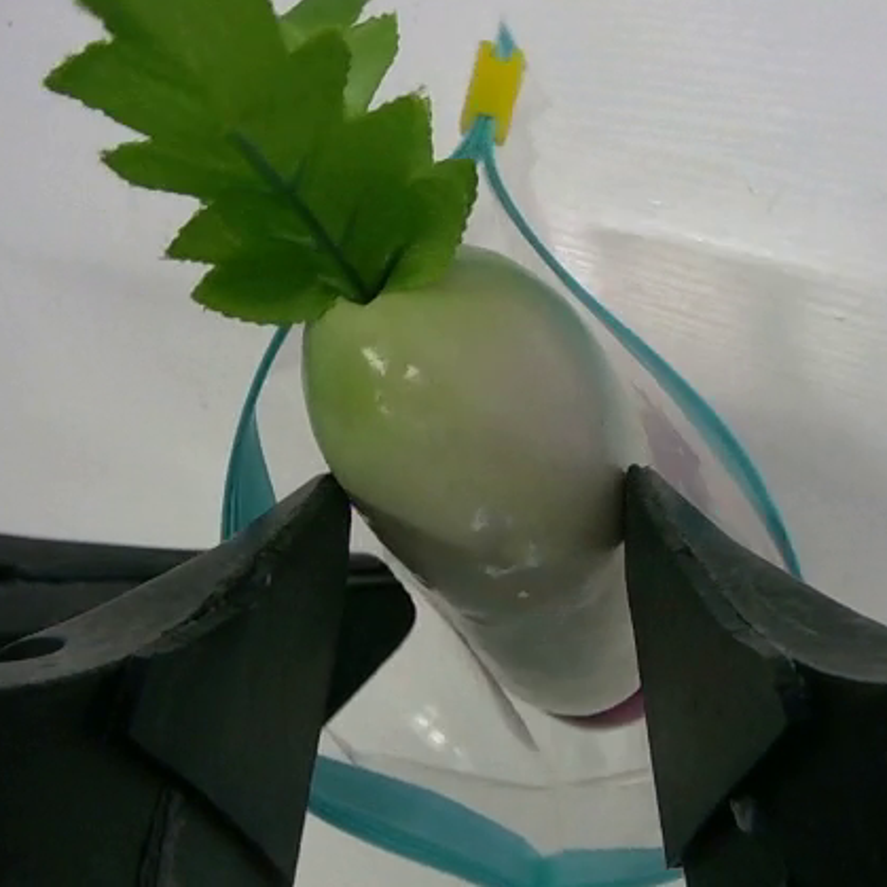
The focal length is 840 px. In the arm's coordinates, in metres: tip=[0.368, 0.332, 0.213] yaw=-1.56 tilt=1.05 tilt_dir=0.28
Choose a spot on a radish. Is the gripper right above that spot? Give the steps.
Radish: at (473, 466)
Spot straight below the gripper: (487, 493)
Error right in the image ≈ 0.009 m
Error up in the image ≈ 0.004 m
Image right, in the arm's axes = (cos(yaw), sin(yaw)) = (cos(-1.56), sin(-1.56)) = (0.011, -1.000)
Image up, in the arm's axes = (-sin(yaw), cos(yaw)) = (1.000, 0.011)
Move = error right · image right + error up · image up = 0.009 · (0.011, -1.000) + 0.004 · (1.000, 0.011) = (0.004, -0.009) m
Target = tip + move = (0.368, 0.332) + (0.004, -0.009) = (0.372, 0.323) m
Length of the move = √(0.004² + (-0.009)²) = 0.010 m
Lined up (within 0.02 m)? 0.010 < 0.02, so yes
